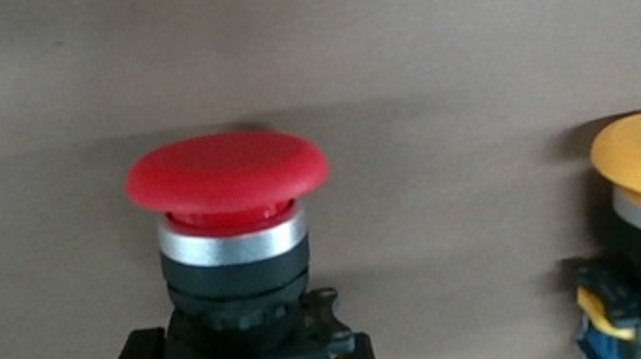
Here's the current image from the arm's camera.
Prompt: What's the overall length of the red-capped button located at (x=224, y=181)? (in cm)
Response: 3.7 centimetres.

